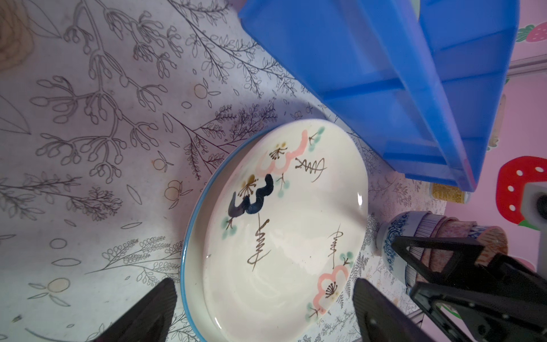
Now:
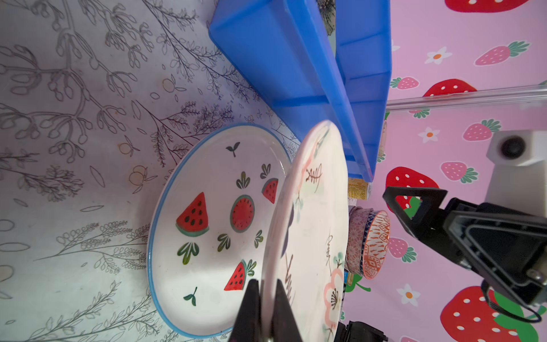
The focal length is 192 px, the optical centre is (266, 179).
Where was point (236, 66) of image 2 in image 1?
[275, 58]
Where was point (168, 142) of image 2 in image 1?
[203, 153]
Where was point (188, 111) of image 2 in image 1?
[223, 116]
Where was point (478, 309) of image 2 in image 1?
out of view
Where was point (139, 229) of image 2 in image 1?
[176, 244]
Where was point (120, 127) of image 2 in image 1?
[153, 143]
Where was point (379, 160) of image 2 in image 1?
[488, 151]
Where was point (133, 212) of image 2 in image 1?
[170, 227]
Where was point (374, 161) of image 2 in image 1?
[481, 160]
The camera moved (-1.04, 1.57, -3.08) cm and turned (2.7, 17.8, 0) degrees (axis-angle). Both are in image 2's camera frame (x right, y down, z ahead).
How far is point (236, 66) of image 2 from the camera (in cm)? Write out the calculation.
Match in image 1: (275, 58)
Lens distortion: small, but non-square pixels can throw off triangulation
Depth: about 19.5 cm
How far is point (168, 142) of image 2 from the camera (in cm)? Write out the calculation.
Match in image 1: (203, 153)
Lens distortion: small
With the camera's turn undone = (203, 153) rotated by (-2.7, -17.8, 0) degrees = (127, 159)
Parallax in x = 127 - 168 = -41 px
Pixels from centre = 127 - 266 = -139 px
Depth = (focal length * move right - pixels from centre * move ahead) / parallax = (192 * (-1.04) - (-139) * (-3.08)) / (-41) = (-199.68 - 428.12) / (-41) = -627.8 / (-41) = 15.3 cm
